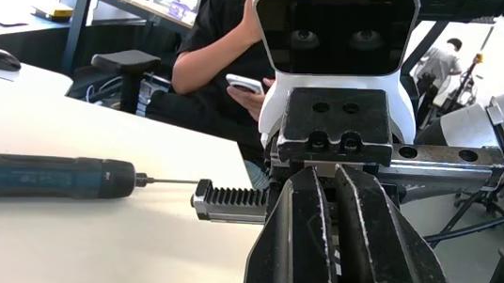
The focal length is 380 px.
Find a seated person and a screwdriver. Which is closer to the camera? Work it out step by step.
Seated person: at (217, 54), depth ~ 92.3 cm
Screwdriver: at (67, 177), depth ~ 32.0 cm
Depths: 32.0 < 92.3
Answer: screwdriver
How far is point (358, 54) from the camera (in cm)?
11.5
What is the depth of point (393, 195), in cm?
13.2
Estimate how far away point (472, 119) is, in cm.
27.3
